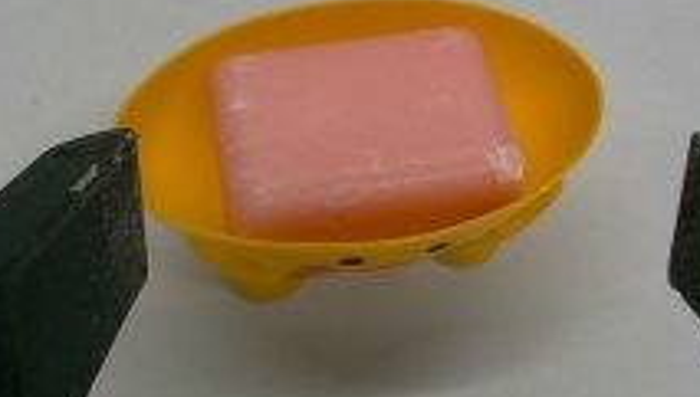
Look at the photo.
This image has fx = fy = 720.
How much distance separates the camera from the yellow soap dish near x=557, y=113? 19.7 centimetres
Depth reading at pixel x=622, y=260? 22.8 centimetres
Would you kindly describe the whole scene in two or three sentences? A yellow-orange oval dish with small feet and two dark dots on its front sits on a pale surface. A pink rectangular block that looks like a bar of soap rests inside it. Dark gripper fingers are visible at the left and right edges of the photo.
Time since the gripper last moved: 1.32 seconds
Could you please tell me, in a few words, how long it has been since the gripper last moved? 1.32 seconds
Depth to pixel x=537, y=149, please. 19.7 centimetres
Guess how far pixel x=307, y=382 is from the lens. 20.8 centimetres
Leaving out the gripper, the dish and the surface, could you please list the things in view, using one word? Soap
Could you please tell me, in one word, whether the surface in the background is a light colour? Yes
